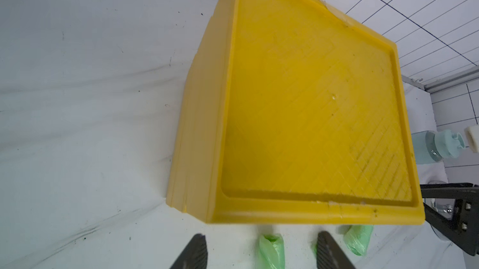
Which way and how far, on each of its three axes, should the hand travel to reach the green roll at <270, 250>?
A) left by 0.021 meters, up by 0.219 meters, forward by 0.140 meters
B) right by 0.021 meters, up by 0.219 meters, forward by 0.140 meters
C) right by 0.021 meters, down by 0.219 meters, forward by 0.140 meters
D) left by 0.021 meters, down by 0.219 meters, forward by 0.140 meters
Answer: C
